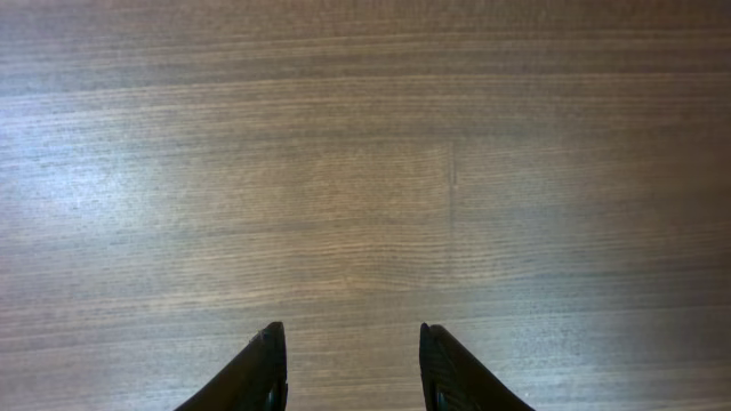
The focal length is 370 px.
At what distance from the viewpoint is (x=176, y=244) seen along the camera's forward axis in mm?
249

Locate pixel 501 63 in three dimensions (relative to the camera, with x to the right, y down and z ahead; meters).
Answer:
(0.095, -0.095, 0.249)

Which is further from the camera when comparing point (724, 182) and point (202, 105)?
point (724, 182)

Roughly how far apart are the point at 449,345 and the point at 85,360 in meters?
0.29

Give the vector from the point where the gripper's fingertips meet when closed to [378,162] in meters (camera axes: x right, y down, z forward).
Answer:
(0.011, -0.063, 0.157)

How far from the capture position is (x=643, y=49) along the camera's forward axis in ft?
0.83

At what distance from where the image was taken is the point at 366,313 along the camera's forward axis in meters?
0.26

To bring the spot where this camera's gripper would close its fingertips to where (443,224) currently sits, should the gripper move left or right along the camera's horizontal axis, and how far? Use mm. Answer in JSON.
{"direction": "right", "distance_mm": 57}

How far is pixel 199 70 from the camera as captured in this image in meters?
0.24

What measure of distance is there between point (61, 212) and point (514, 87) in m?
0.32

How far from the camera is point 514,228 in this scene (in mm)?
264

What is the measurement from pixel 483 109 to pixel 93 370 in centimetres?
32.6

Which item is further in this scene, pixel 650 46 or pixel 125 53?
pixel 650 46

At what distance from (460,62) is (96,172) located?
25.2 cm

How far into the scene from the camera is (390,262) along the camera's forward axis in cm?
26.1

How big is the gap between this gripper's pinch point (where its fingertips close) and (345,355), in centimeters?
18.8

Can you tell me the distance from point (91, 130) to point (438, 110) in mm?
227

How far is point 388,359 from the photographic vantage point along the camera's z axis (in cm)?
27.0

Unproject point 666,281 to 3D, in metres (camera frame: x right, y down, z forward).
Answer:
(0.230, 0.058, 0.277)

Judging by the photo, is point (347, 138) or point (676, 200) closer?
point (347, 138)

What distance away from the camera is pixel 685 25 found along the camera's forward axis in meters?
0.26

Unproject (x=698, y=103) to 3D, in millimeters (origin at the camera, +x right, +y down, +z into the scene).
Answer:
(240, -72, 262)

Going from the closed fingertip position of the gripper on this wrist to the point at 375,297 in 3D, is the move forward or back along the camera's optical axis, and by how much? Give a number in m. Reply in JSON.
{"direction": "forward", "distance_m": 0.168}

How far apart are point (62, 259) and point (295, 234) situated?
156 mm

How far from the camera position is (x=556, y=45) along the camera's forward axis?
0.25 metres
